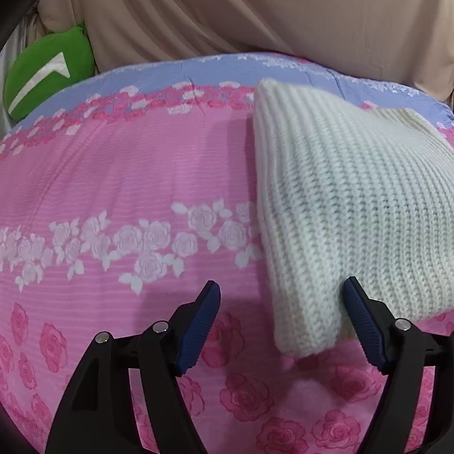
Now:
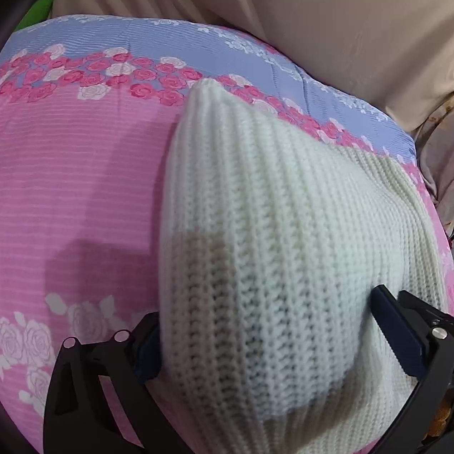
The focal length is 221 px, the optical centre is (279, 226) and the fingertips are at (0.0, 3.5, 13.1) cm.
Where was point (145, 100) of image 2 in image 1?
[221, 109]
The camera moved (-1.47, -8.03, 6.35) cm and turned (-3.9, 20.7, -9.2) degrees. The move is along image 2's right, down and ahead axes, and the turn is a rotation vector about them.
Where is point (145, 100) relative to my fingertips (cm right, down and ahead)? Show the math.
Same point in image 1: (221, 109)
Lens distortion: too large to triangulate
Depth ≈ 15.8 cm
Right of the camera ≈ -12.9 cm
Down from the camera ≈ -12.1 cm
From the fingertips = (right, down, depth) - fingertips = (-12.9, -12.1, 15.8) - (0.0, 3.5, 13.1) = (-12.9, -15.6, 2.7) cm
If I closed now, would that point be between the fingertips? no
